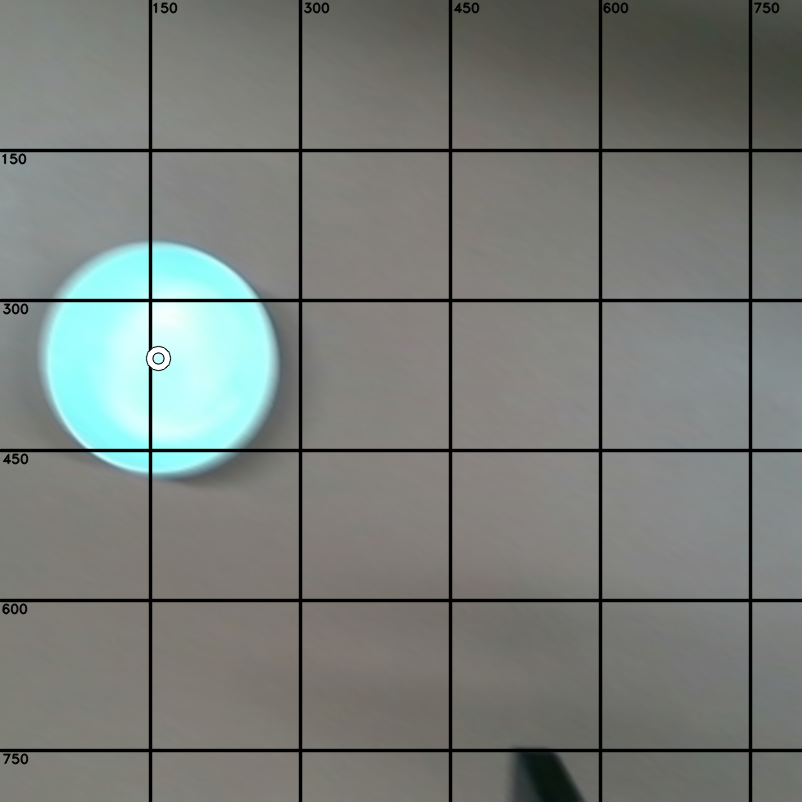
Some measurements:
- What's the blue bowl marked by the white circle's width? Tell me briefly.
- I'd put it at 12.3 cm.
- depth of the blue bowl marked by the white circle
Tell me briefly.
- Somewhere near 49.0 cm.
